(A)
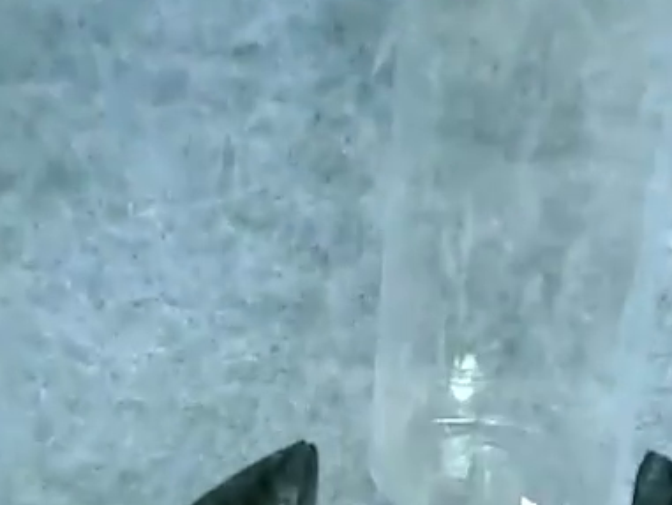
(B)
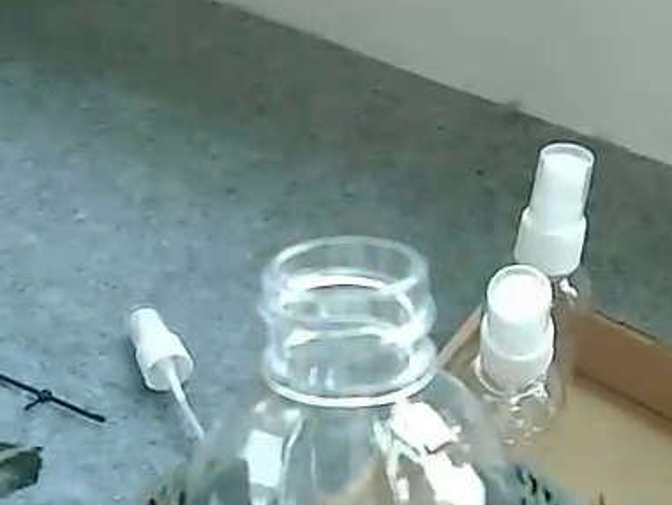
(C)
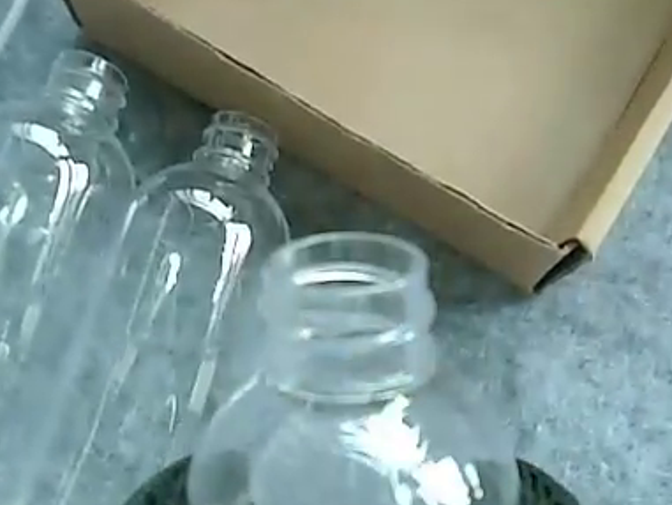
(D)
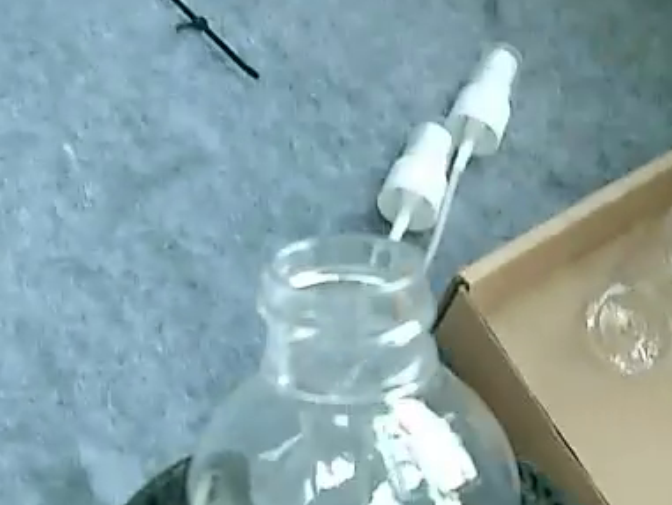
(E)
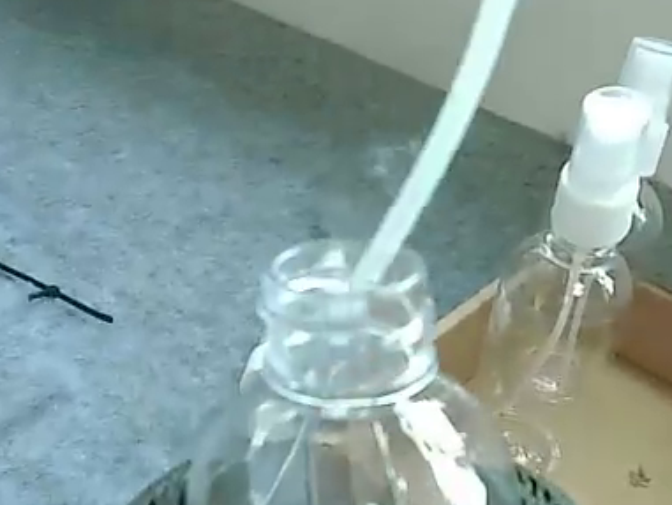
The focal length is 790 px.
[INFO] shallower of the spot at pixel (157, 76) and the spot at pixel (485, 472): the spot at pixel (485, 472)
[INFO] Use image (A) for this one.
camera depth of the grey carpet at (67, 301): 152 millimetres
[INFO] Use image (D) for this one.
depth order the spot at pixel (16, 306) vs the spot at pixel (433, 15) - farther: the spot at pixel (433, 15)
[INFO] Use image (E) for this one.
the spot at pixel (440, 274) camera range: 384 millimetres
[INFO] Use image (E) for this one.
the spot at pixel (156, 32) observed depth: 593 millimetres
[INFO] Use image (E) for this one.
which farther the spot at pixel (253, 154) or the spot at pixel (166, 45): the spot at pixel (166, 45)
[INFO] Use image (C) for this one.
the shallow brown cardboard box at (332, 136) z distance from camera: 193 millimetres
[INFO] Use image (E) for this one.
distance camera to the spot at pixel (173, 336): 338 millimetres
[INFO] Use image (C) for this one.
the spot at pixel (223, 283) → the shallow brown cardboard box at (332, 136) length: 44 millimetres
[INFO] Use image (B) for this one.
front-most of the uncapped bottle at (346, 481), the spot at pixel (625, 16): the uncapped bottle at (346, 481)
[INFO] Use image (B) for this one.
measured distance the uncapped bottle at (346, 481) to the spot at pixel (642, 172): 413 millimetres
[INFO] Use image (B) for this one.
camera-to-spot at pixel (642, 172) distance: 461 millimetres
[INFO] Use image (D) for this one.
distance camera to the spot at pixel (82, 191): 290 millimetres
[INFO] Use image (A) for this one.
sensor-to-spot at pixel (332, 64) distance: 138 millimetres
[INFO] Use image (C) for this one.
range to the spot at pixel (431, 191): 188 millimetres
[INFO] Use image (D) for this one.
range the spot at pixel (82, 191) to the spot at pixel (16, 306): 48 millimetres
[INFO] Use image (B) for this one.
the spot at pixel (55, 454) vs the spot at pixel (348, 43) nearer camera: the spot at pixel (55, 454)
